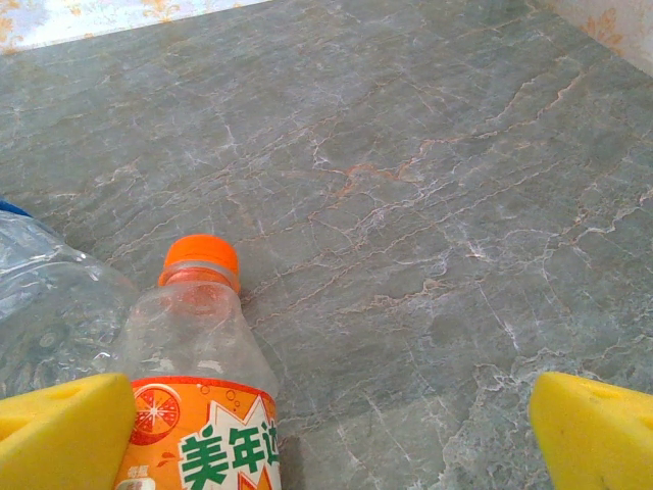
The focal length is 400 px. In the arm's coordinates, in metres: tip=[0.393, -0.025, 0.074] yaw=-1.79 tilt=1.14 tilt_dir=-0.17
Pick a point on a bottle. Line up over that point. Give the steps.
Bottle: pixel (205, 385)
Spot straight below the gripper: (350, 448)
Gap right in the picture ≈ -0.034 m
Gap up in the picture ≈ 0.005 m
Picture right, in the arm's axes = (cos(yaw), sin(yaw)) = (cos(-1.79), sin(-1.79)) = (-0.217, -0.976)
Picture up, in the arm's axes = (-sin(yaw), cos(yaw)) = (0.976, -0.217)
Move = gap right × picture right + gap up × picture up = -0.034 × (-0.217, -0.976) + 0.005 × (0.976, -0.217) = (0.012, 0.032) m
Target = tip + move = (0.393, -0.025) + (0.012, 0.032) = (0.405, 0.007) m
Distance to move = √(0.012² + 0.032²) = 0.034 m
Lined up to begin with (within 0.02 m)? 0.034 ≥ 0.02, so no
